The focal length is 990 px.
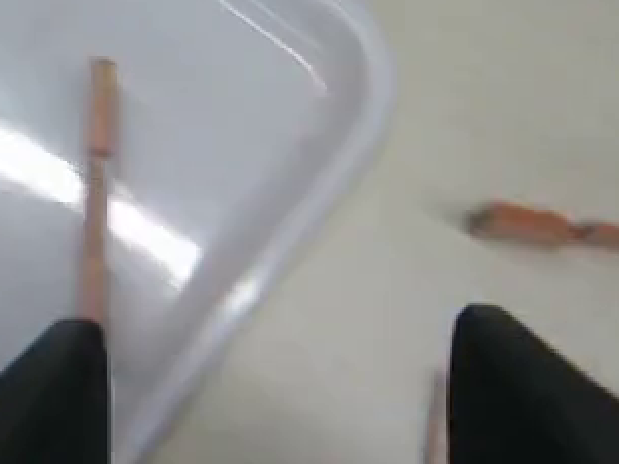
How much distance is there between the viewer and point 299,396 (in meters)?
0.262

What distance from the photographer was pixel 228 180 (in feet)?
0.875

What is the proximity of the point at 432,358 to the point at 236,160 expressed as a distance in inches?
2.88

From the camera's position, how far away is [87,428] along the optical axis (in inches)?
4.19

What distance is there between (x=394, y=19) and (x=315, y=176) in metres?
0.053

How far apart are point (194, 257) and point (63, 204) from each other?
0.038 meters

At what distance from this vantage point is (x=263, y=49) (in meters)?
0.273

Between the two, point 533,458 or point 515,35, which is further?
point 515,35

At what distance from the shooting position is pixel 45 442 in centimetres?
9.1

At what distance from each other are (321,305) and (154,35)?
0.087 metres

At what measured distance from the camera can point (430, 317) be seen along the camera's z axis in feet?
0.879

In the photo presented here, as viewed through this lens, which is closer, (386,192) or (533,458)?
(533,458)

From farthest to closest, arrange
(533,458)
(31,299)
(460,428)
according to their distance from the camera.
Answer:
(31,299), (460,428), (533,458)

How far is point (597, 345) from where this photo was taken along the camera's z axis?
271 mm

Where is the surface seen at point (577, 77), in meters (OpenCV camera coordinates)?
(0.075, -0.043, 0.283)

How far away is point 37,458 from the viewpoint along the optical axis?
0.089m

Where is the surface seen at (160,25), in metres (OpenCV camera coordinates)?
(-0.041, -0.058, 0.271)

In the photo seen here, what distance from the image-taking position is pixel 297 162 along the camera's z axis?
0.879 feet

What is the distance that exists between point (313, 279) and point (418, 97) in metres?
0.059

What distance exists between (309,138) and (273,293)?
43mm

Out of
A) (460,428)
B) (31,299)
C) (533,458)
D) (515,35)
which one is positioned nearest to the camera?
(533,458)

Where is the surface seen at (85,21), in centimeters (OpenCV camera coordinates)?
(-6.2, -5.8, 26.9)
